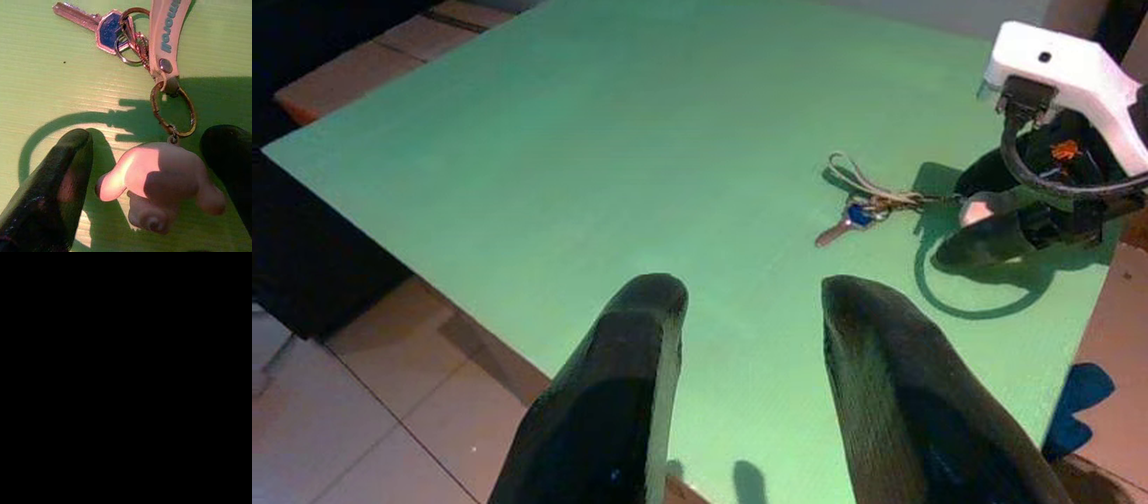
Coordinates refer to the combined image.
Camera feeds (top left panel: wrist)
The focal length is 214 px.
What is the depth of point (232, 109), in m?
0.107
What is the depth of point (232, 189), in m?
0.082
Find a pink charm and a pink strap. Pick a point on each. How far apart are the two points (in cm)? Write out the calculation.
Pink charm: at (160, 184), depth ≈ 8.1 cm
Pink strap: at (165, 26), depth ≈ 9.6 cm
Offset across the image ≈ 6.7 cm
Depth offset = 9.6 − 8.1 = 1.5 cm
Total distance = √(offset across the image² + depth offset²) = √(6.7² + 1.5²) = 6.9 cm
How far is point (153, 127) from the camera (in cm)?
10.9
